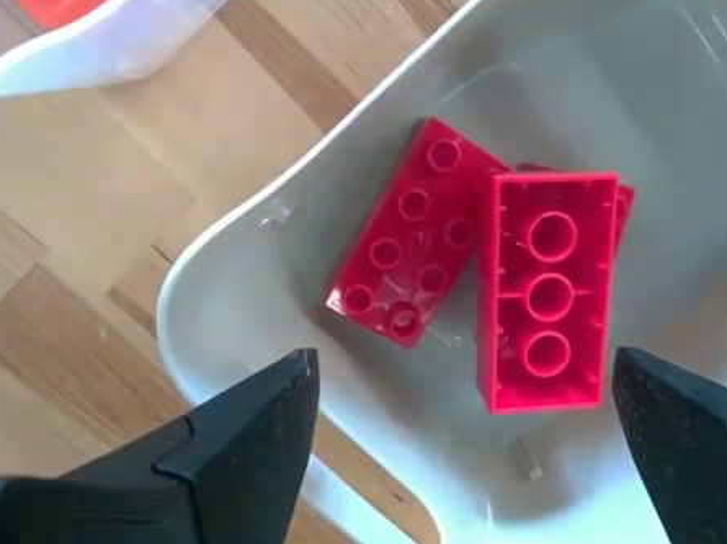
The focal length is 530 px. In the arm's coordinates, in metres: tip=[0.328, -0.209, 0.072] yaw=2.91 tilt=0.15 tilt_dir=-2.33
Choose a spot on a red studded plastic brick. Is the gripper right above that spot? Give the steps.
Red studded plastic brick: pixel (548, 209)
Spot straight below the gripper: (445, 299)
Error right in the image ≈ 0.023 m
Error up in the image ≈ 0.029 m
Image right, in the arm's axes = (cos(yaw), sin(yaw)) = (cos(2.91), sin(2.91)) = (-0.973, 0.230)
Image up, in the arm's axes = (-sin(yaw), cos(yaw)) = (-0.230, -0.973)
Move = error right · image right + error up · image up = 0.023 · (-0.973, 0.230) + 0.029 · (-0.230, -0.973) = (-0.029, -0.023) m
New position = tip + move = (0.328, -0.209) + (-0.029, -0.023) = (0.299, -0.232) m
Distance to move = √((-0.029)² + (-0.023)²) = 0.037 m
Lined up (within 0.02 m)? 0.037 ≥ 0.02, so no
